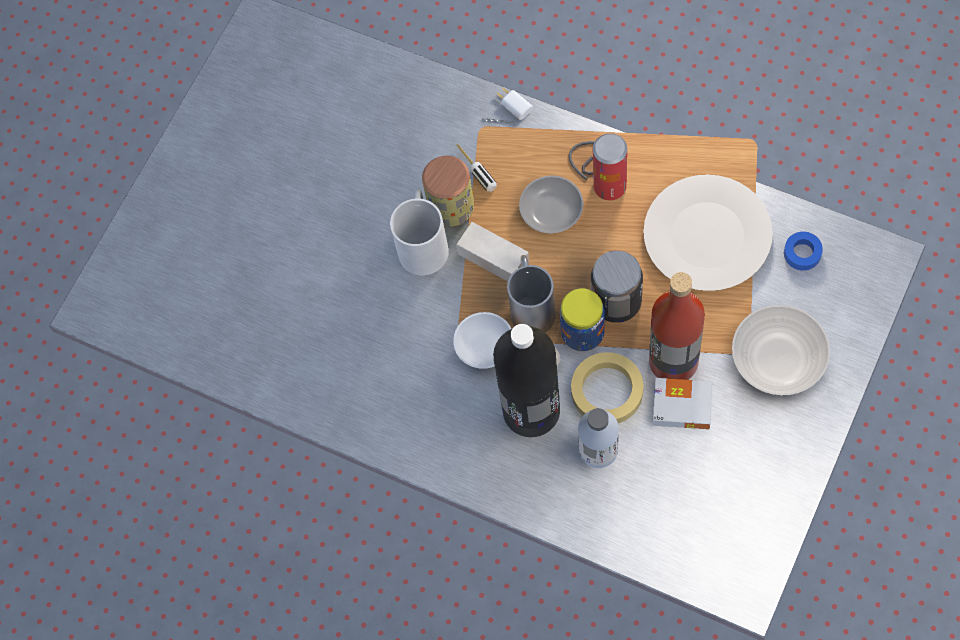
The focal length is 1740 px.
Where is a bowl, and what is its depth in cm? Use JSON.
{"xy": [479, 338], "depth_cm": 269.9}
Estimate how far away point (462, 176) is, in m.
2.689
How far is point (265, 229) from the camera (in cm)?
280.2
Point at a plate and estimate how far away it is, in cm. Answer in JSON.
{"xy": [708, 231], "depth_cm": 274.2}
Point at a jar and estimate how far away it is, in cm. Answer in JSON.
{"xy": [582, 320], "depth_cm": 259.4}
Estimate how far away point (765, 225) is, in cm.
272.8
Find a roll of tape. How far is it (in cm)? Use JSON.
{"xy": [612, 363], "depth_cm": 265.1}
